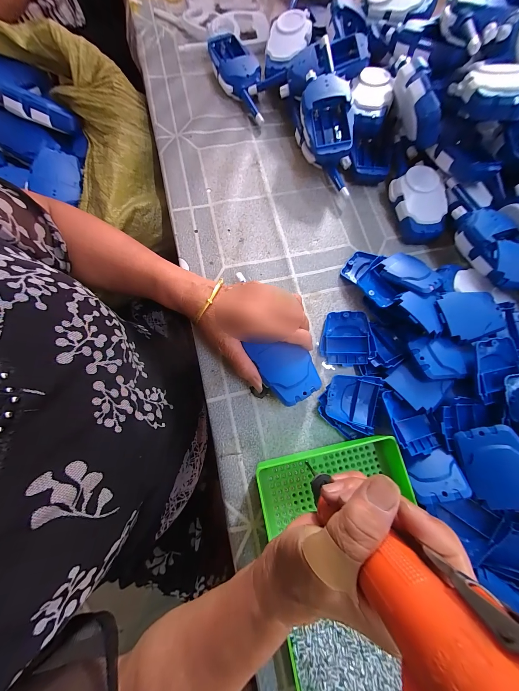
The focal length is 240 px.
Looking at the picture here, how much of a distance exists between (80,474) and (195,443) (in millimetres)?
169

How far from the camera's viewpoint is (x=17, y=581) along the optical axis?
127 millimetres

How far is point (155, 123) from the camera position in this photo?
1.208ft

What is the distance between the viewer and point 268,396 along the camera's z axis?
282mm

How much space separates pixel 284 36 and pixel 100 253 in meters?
0.411

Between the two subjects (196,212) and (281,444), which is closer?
(281,444)

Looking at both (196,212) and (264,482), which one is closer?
(264,482)

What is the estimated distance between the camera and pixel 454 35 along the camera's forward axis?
11.01 inches

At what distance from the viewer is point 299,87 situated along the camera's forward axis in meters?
0.336

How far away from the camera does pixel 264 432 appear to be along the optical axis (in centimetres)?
27.6

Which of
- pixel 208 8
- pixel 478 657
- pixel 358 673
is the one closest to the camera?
pixel 478 657

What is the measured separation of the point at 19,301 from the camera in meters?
0.165

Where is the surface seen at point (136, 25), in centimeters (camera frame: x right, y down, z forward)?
(-20.5, -53.4, 40.4)

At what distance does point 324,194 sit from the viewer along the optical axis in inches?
13.94

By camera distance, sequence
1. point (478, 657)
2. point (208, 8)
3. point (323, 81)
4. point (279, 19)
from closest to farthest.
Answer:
point (478, 657) < point (323, 81) < point (279, 19) < point (208, 8)

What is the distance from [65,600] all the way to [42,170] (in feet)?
1.588

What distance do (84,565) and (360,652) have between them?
23.8 cm

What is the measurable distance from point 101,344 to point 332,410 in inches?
9.39

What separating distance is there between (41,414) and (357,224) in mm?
401

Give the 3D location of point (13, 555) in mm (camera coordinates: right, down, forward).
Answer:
(-131, 112, 129)

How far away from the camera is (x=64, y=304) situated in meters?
0.191

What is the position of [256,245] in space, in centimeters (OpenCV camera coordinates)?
(-0.4, -13.7, 33.3)
